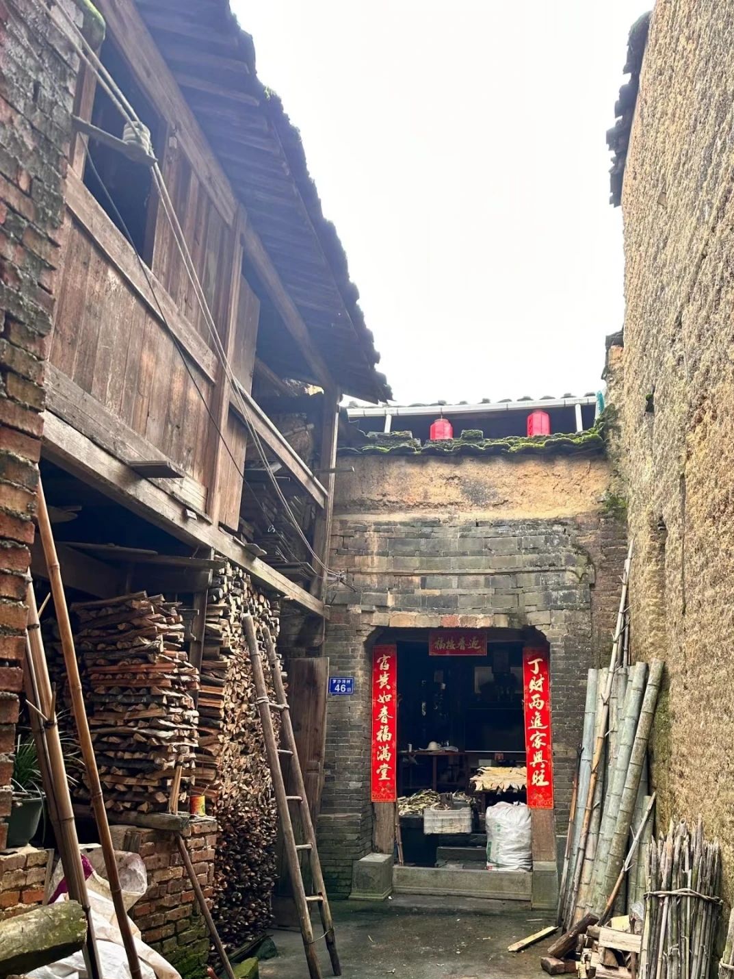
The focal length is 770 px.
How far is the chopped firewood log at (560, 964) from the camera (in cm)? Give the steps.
Endpoints: (540, 964), (576, 969)
True size ≈ 28.8 cm
Size in the image = √((576 - 540)² + (969 - 964)²) = 36 px
Distance = focal length · true size / size in the image = 770 · 28.8 / 36 = 616.0 cm
